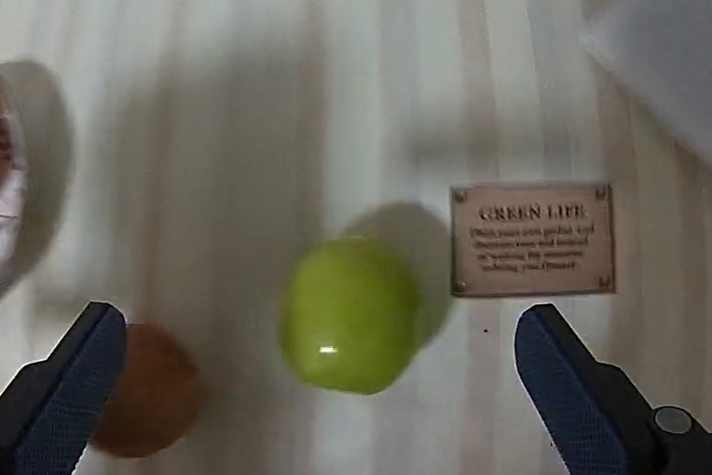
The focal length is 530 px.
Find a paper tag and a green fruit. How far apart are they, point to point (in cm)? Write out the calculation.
Paper tag: at (516, 237), depth ≈ 21.7 cm
Green fruit: at (349, 330), depth ≈ 18.0 cm
Difference in the image plane ≈ 7.9 cm
Depth difference = 21.7 − 18.0 = 3.7 cm
Distance = √(difference in the image plane² + depth difference²) = √(7.9² + 3.7²) = 8.7 cm
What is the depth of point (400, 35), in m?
0.252
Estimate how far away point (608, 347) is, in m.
0.195
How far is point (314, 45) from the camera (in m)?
0.263
